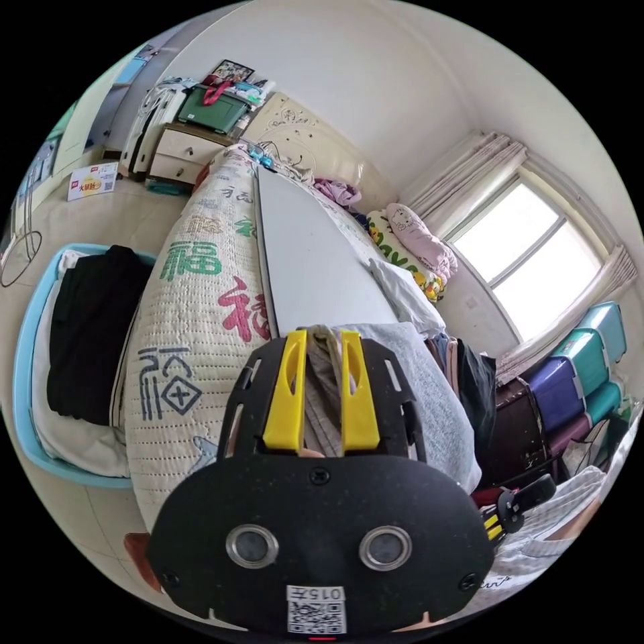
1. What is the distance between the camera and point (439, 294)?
178.0cm
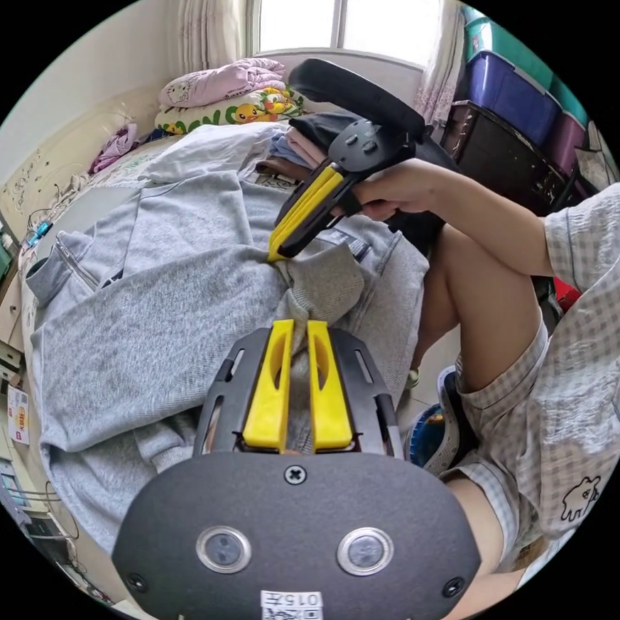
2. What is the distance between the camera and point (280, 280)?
22.4cm
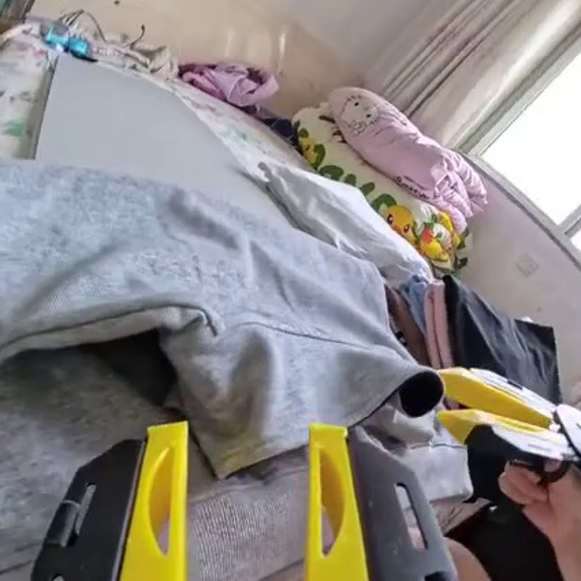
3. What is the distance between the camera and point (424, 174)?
163.9cm
